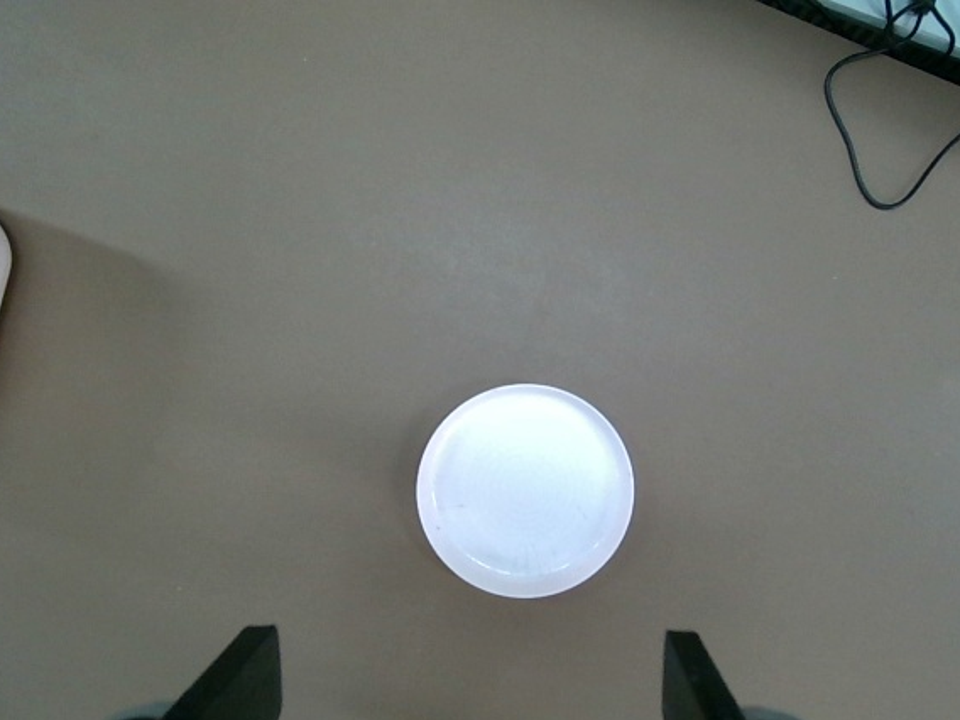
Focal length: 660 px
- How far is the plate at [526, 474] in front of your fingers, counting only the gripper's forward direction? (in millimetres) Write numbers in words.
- four hundred millimetres
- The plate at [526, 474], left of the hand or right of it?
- right
